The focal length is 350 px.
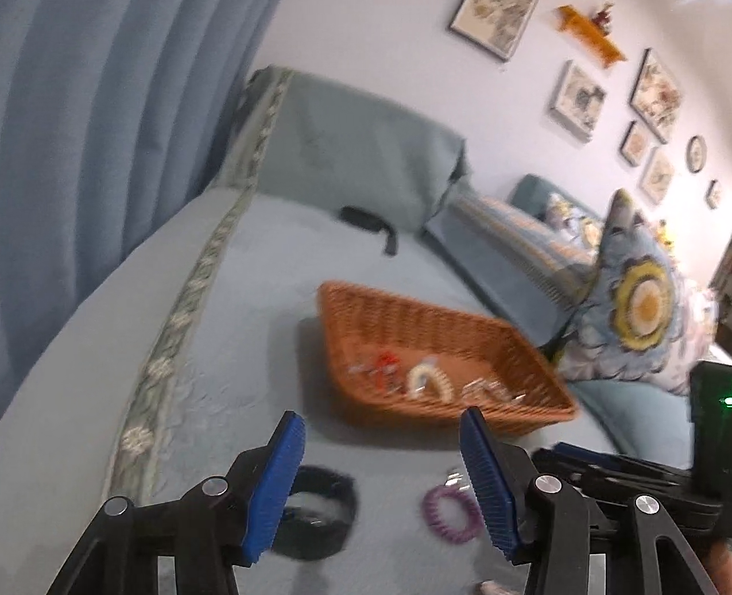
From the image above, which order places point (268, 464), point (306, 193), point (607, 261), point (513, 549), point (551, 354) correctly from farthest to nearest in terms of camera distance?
1. point (306, 193)
2. point (551, 354)
3. point (607, 261)
4. point (268, 464)
5. point (513, 549)

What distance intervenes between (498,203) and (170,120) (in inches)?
40.71

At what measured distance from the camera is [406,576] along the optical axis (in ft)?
0.596

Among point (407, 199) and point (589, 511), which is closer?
point (589, 511)

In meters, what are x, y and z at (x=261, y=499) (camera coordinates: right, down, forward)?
(-0.025, 0.047, 0.070)

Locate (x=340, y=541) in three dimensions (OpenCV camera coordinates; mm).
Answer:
(-18, 149, 180)

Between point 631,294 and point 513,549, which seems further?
point 631,294

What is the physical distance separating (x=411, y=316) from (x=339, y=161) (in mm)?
856

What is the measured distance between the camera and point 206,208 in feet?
2.541

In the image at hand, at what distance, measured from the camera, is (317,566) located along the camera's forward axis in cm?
17.3

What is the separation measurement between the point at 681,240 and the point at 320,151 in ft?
8.556

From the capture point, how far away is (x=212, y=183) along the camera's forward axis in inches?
40.18

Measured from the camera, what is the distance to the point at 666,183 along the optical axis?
158.3 centimetres

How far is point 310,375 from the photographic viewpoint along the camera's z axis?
345 millimetres

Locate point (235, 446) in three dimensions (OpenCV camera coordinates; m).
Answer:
(-0.101, 0.111, 0.239)

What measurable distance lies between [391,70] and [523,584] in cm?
148.5

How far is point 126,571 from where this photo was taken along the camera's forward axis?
0.041 metres

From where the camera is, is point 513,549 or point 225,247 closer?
point 513,549

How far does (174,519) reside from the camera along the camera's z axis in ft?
0.200

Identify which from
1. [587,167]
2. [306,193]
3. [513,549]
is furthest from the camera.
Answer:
[587,167]

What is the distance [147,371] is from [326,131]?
3.391 ft

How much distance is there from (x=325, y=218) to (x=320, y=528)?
3.068 feet

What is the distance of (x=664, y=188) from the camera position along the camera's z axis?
1601mm
